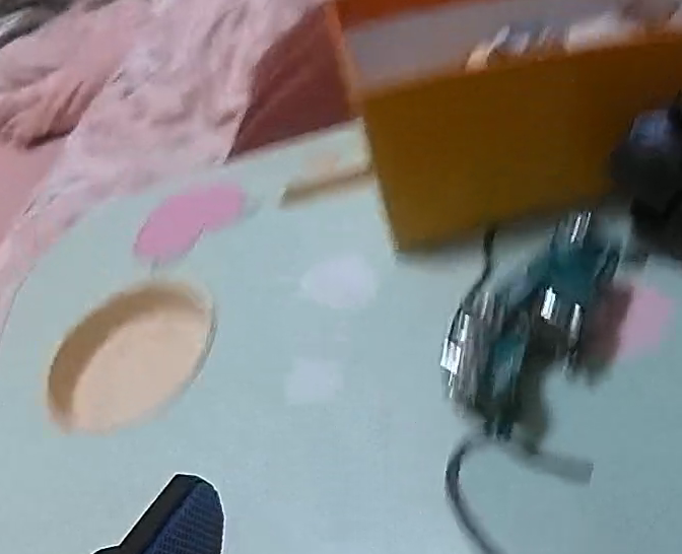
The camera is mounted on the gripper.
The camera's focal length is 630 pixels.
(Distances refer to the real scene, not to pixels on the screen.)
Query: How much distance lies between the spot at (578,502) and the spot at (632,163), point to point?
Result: 10.5cm
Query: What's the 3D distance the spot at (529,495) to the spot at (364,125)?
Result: 11.9cm
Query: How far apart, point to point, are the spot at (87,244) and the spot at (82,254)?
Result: 0.8cm
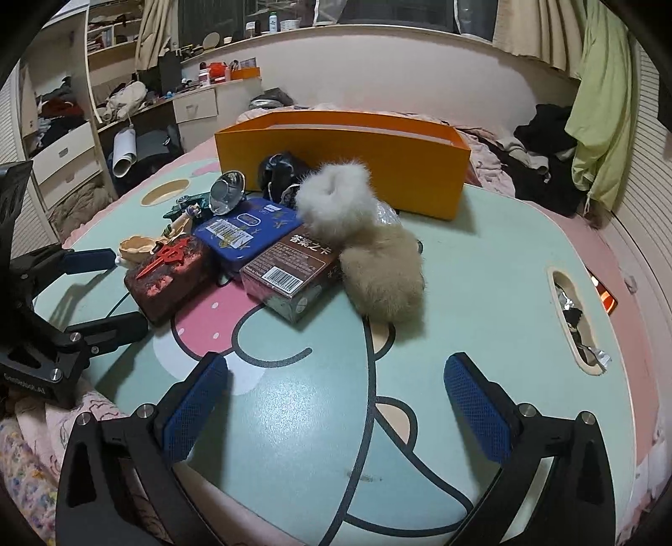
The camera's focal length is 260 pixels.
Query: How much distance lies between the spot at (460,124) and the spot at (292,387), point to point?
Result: 143.2cm
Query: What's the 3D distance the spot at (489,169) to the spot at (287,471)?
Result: 95.7cm
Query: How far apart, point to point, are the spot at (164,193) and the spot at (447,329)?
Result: 37.6cm
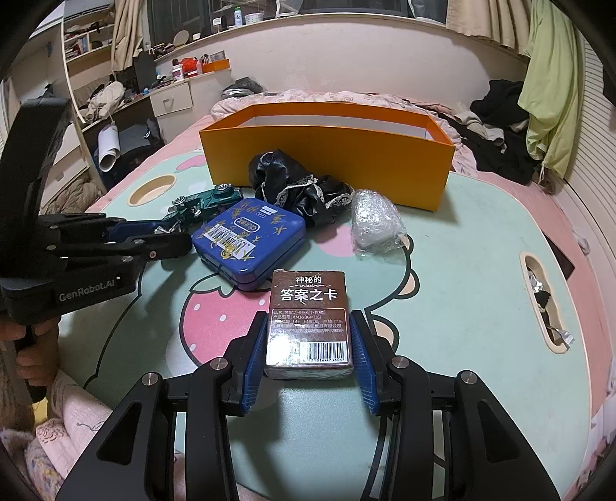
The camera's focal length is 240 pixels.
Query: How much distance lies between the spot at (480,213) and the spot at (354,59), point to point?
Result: 124.2cm
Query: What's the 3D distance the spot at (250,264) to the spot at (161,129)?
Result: 160.7cm
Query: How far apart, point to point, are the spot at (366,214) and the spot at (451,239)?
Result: 8.0cm
